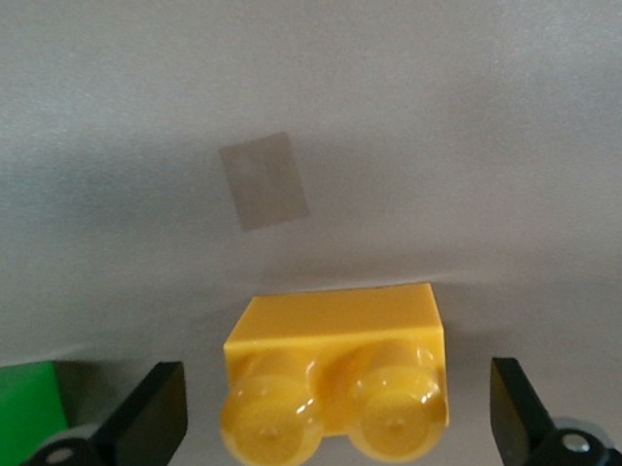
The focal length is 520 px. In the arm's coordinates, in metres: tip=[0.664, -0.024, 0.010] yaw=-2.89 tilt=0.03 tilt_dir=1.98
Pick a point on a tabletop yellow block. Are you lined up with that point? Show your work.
Tabletop yellow block: pixel (338, 373)
Where the gripper would land: (340, 369)
Error right in the picture ≈ 0.000 m
Error up in the picture ≈ 0.009 m
Picture right, in the arm's axes = (cos(yaw), sin(yaw)) = (cos(-2.89), sin(-2.89)) = (-0.969, -0.249)
Picture up, in the arm's axes = (-sin(yaw), cos(yaw)) = (0.249, -0.969)
Move = error right × picture right + error up × picture up = 0.000 × (-0.969, -0.249) + 0.009 × (0.249, -0.969) = (0.002, -0.009) m
Target = tip + move = (0.664, -0.024) + (0.002, -0.009) = (0.666, -0.033) m
Distance to move = √(0.002² + (-0.009)²) = 0.009 m
Lined up (within 0.02 m)? 0.009 < 0.02, so yes
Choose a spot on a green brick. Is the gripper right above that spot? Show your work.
Green brick: pixel (0, 421)
Where the gripper would land: (340, 369)
Error right in the picture ≈ -0.102 m
Error up in the picture ≈ -0.008 m
Picture right, in the arm's axes = (cos(yaw), sin(yaw)) = (cos(-2.89), sin(-2.89)) = (-0.969, -0.249)
Picture up, in the arm's axes = (-sin(yaw), cos(yaw)) = (0.249, -0.969)
Move = error right × picture right + error up × picture up = -0.102 × (-0.969, -0.249) + (-0.008) × (0.249, -0.969) = (0.097, 0.033) m
Target = tip + move = (0.664, -0.024) + (0.097, 0.033) = (0.761, 0.009) m
Distance to move = √(0.097² + 0.033²) = 0.102 m
Lined up (within 0.02 m)? 0.102 ≥ 0.02, so no
